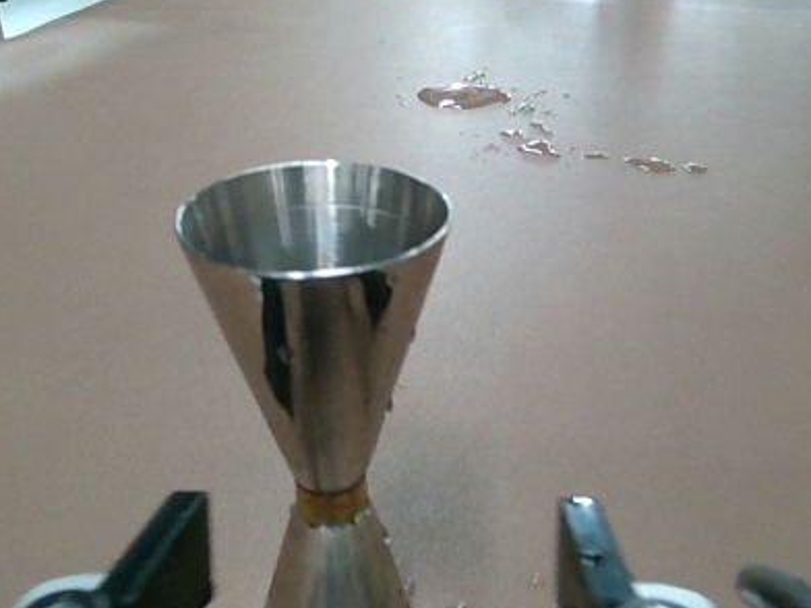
In this image, is the metal jigger less than 3 centimetres from the tips of the fingers?
nope

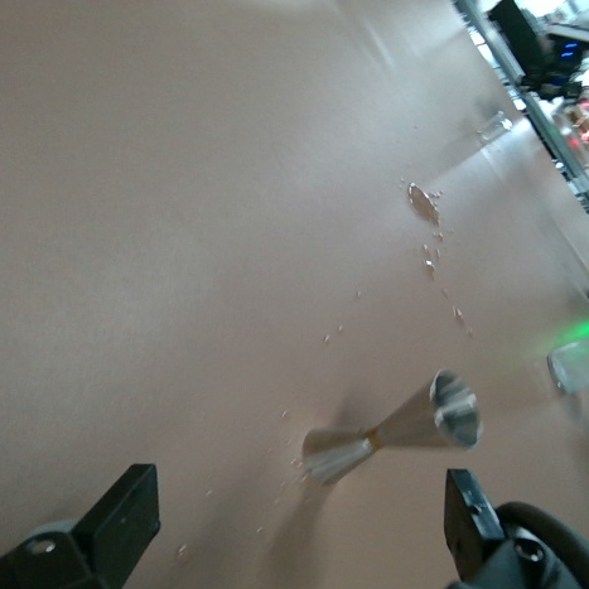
In this image, is the metal jigger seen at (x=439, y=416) less than 20 centimetres from the tips of the fingers?
yep

